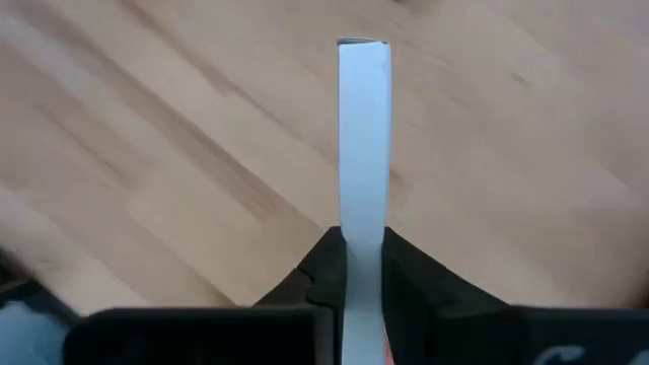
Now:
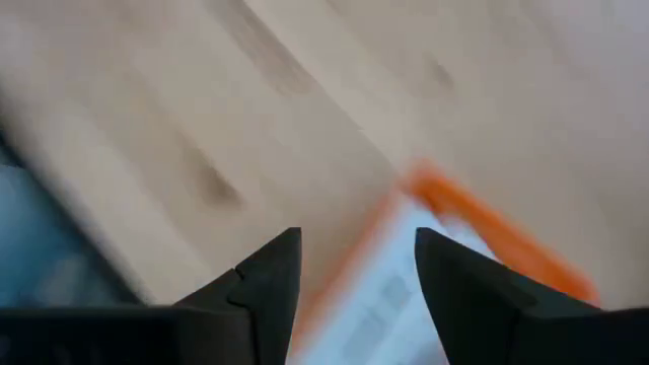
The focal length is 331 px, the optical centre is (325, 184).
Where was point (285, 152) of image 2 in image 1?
hidden
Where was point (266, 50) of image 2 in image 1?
[264, 196]
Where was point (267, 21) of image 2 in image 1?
[261, 172]
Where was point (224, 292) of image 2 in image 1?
on the gripper
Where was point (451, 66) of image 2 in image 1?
[421, 186]
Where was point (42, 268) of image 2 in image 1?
out of view
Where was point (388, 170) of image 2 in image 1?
hidden
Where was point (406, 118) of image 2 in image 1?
hidden
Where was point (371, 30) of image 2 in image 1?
hidden
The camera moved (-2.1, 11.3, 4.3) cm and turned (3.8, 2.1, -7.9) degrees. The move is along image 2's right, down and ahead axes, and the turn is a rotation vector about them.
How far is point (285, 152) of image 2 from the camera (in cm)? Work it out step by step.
Same point in image 1: hidden, so can't triangulate
Depth by eye ~ 22.4 cm
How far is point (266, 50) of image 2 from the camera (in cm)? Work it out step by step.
Same point in image 1: (264, 196)
Lens distortion: small
Without the rotation = (264, 196) rotated by (-3.8, -2.1, 7.9) degrees = (249, 209)
Disparity in y = 209 - 50 = 159 px
Pixels from centre = 209 - 184 = 25 px
Depth = (focal length * move down - pixels from centre * move ahead) / disparity = (331 * 11.3 - 25 * 4.3) / 159 = (3740.3 - 107.5) / 159 = 3632.8 / 159 = 22.8 cm
